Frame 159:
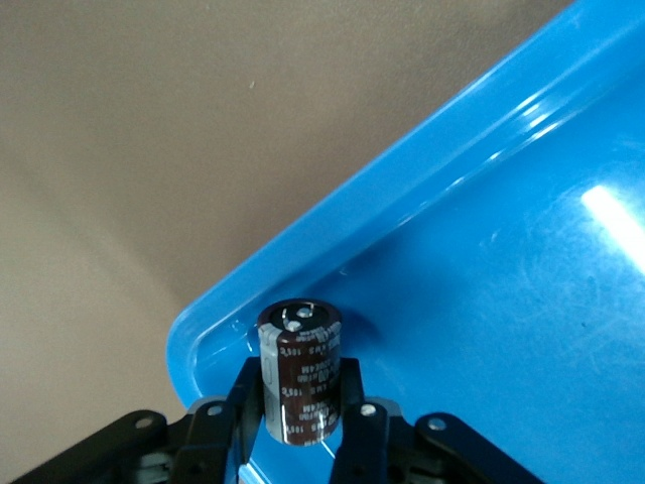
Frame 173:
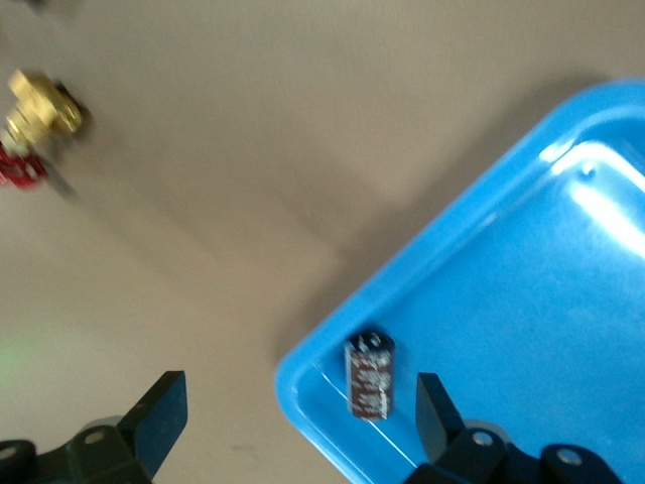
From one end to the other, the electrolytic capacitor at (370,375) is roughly 53mm.
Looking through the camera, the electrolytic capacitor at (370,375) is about 227mm away.
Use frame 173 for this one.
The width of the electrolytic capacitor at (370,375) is 27mm.
